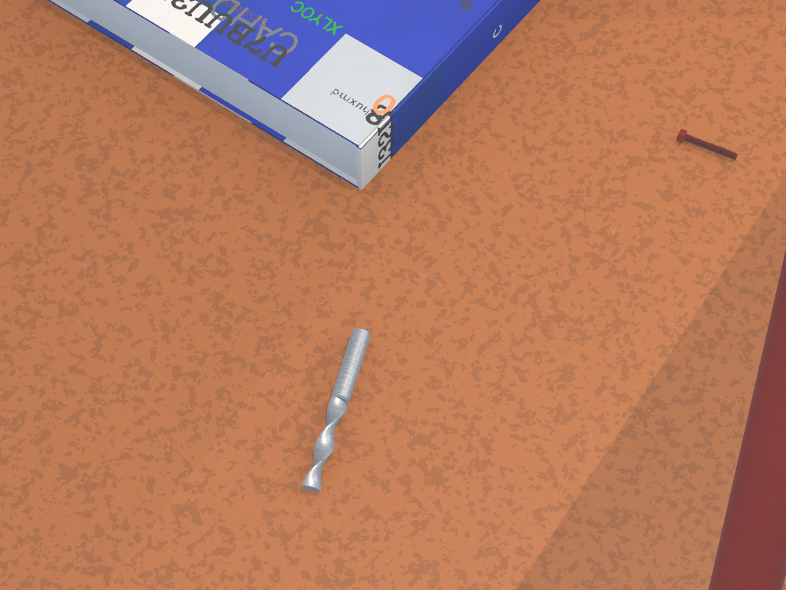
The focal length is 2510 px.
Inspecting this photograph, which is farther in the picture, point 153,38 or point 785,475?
point 153,38

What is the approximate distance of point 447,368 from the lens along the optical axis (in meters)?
0.86

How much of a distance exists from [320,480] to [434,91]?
0.536ft

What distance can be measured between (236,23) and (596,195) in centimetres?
14.6

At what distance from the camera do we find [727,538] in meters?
0.61

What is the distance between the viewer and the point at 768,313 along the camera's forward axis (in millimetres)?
877

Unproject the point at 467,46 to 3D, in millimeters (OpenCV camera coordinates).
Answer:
(27, -91, 921)

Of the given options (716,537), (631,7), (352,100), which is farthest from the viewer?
(631,7)

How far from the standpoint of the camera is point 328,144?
35.53 inches

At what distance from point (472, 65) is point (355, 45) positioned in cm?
4.9

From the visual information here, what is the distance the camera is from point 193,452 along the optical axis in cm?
84.4

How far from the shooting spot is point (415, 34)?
0.92m

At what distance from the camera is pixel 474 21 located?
918 mm

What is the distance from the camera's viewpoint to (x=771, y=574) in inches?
24.15

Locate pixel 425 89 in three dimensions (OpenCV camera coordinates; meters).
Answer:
(0.012, -0.074, 0.908)

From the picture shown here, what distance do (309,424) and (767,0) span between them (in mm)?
256

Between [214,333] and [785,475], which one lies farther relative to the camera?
[214,333]

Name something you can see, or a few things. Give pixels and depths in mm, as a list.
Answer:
- bolt [705, 144]: 915 mm
